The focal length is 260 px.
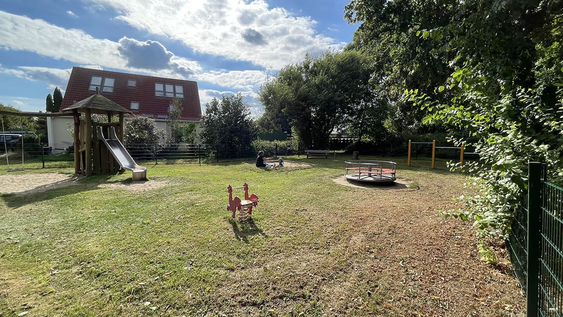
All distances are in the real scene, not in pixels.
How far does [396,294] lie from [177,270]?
2427 mm

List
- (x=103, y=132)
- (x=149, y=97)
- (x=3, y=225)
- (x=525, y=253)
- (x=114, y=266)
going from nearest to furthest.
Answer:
(x=525, y=253), (x=114, y=266), (x=3, y=225), (x=103, y=132), (x=149, y=97)

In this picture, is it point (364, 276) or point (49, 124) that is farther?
point (49, 124)

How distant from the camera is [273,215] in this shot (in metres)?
5.05

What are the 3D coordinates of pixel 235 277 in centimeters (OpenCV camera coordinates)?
(-51, 133, 289)

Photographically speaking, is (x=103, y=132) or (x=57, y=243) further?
(x=103, y=132)

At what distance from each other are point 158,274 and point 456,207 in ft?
19.7

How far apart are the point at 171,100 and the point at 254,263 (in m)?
25.9

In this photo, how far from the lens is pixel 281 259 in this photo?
3.32m

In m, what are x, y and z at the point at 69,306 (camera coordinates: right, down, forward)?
(-1.96, 1.37, 2.39)

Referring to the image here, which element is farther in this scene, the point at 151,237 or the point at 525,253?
the point at 151,237

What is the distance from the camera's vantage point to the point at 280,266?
3.12 metres

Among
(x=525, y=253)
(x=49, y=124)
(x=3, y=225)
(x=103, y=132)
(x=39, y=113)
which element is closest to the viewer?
(x=525, y=253)

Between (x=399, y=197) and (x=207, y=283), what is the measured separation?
5419mm

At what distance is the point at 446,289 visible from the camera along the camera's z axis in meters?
2.71

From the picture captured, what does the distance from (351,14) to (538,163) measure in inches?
416

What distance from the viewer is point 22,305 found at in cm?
240

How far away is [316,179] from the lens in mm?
9258

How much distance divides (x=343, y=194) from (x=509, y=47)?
4412mm

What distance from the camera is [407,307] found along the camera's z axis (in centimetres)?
244

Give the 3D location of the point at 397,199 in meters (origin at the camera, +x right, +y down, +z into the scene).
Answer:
(2.84, 1.01, 6.33)

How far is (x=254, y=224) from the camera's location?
4555mm

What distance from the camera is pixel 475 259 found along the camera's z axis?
3354 millimetres
